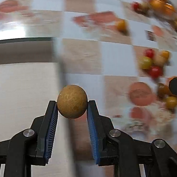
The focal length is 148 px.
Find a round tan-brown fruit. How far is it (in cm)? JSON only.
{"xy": [72, 101], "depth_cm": 11.1}
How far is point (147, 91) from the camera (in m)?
0.227
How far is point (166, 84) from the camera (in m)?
0.237
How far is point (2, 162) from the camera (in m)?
0.063
